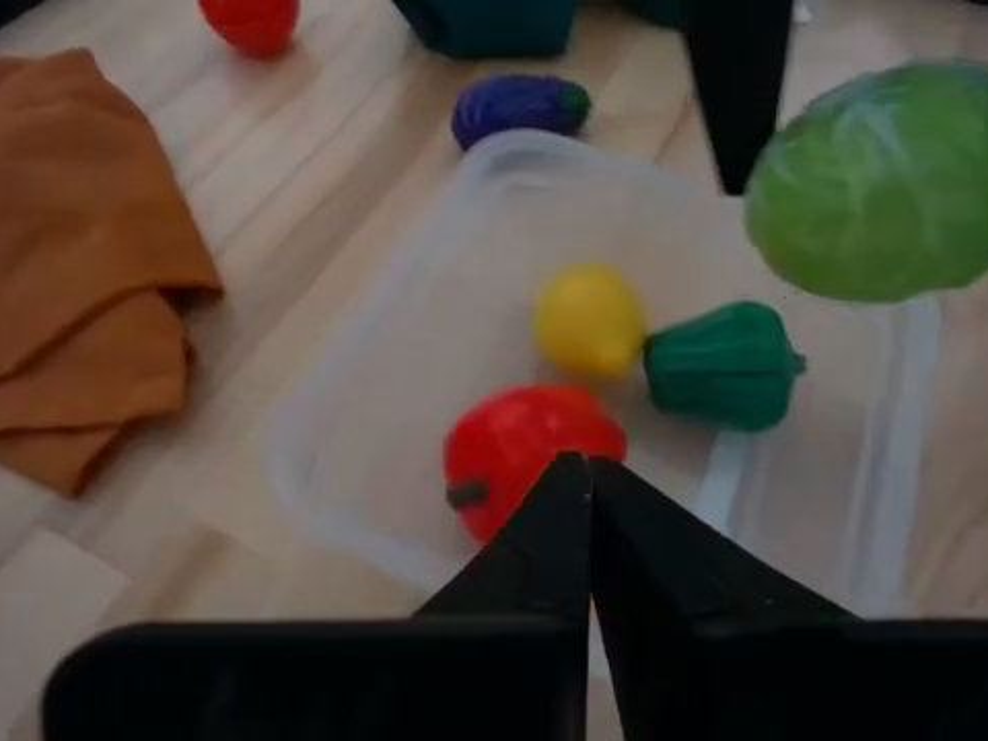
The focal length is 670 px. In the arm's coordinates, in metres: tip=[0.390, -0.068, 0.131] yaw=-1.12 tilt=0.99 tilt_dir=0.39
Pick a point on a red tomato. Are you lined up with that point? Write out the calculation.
Red tomato: at (534, 422)
Going straight down, the gripper lands at: (521, 680)
Gap right in the picture: about -0.001 m
Gap up in the picture: about 0.062 m
Picture right, in the arm's axes = (cos(yaw), sin(yaw)) = (cos(-1.12), sin(-1.12)) = (0.436, -0.900)
Picture up, in the arm's axes = (-sin(yaw), cos(yaw)) = (0.900, 0.436)
Move = gap right * picture right + gap up * picture up = -0.001 * (0.436, -0.900) + 0.062 * (0.900, 0.436) = (0.055, 0.028) m
New position = tip + move = (0.390, -0.068) + (0.055, 0.028) = (0.445, -0.040) m
Distance to move = sqrt(0.055^2 + 0.028^2) = 0.062 m
Lined up (within 0.02 m)? 0.062 >= 0.02, so no
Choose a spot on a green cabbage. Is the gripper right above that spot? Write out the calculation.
Green cabbage: at (890, 175)
Going straight down, the gripper lands at: (521, 680)
Gap right in the picture: about 0.046 m
Gap up in the picture: about 0.041 m
Picture right, in the arm's axes = (cos(yaw), sin(yaw)) = (cos(-1.12), sin(-1.12)) = (0.436, -0.900)
Picture up, in the arm's axes = (-sin(yaw), cos(yaw)) = (0.900, 0.436)
Move = gap right * picture right + gap up * picture up = 0.046 * (0.436, -0.900) + 0.041 * (0.900, 0.436) = (0.057, -0.024) m
New position = tip + move = (0.390, -0.068) + (0.057, -0.024) = (0.447, -0.092) m
Distance to move = sqrt(0.057^2 + (-0.024)^2) = 0.062 m
Lined up (within 0.02 m)? 0.062 >= 0.02, so no
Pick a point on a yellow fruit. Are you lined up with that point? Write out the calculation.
Yellow fruit: at (589, 307)
Going straight down, the gripper lands at: (521, 680)
Gap right in the picture: about 0.020 m
Gap up in the picture: about 0.118 m
Picture right, in the arm's axes = (cos(yaw), sin(yaw)) = (cos(-1.12), sin(-1.12)) = (0.436, -0.900)
Picture up, in the arm's axes = (-sin(yaw), cos(yaw)) = (0.900, 0.436)
Move = gap right * picture right + gap up * picture up = 0.020 * (0.436, -0.900) + 0.118 * (0.900, 0.436) = (0.115, 0.033) m
New position = tip + move = (0.390, -0.068) + (0.115, 0.033) = (0.505, -0.035) m
Distance to move = sqrt(0.115^2 + 0.033^2) = 0.120 m
Lined up (within 0.02 m)? 0.120 >= 0.02, so no
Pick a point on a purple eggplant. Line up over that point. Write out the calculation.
Purple eggplant: at (511, 101)
Going straight down, the gripper lands at: (521, 680)
Gap right in the picture: about -0.011 m
Gap up in the picture: about 0.260 m
Picture right, in the arm's axes = (cos(yaw), sin(yaw)) = (cos(-1.12), sin(-1.12)) = (0.436, -0.900)
Picture up, in the arm's axes = (-sin(yaw), cos(yaw)) = (0.900, 0.436)
Move = gap right * picture right + gap up * picture up = -0.011 * (0.436, -0.900) + 0.260 * (0.900, 0.436) = (0.229, 0.123) m
New position = tip + move = (0.390, -0.068) + (0.229, 0.123) = (0.619, 0.055) m
Distance to move = sqrt(0.229^2 + 0.123^2) = 0.260 m
Lined up before moving (within 0.02 m)? 0.260 >= 0.02, so no
